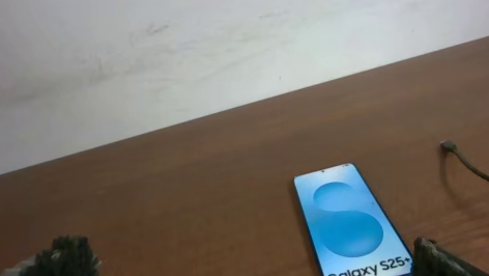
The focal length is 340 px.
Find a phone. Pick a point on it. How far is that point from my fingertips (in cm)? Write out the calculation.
Where the fingertips would meet: at (255, 258), depth ≈ 9.5 cm
Phone: at (363, 253), depth ≈ 28.6 cm
Forward = object depth - fingertip depth = 28.6 - 9.5 = 19.1 cm
Right of the fingertips ≈ 9.0 cm
Down from the fingertips ≈ 6.4 cm
Straight-line distance = √(forward² + right² + down²) = √(19.1² + 9.0² + 6.4²) = 22.1 cm
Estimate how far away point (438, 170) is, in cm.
36.4
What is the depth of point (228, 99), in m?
0.63
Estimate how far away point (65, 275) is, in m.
0.08
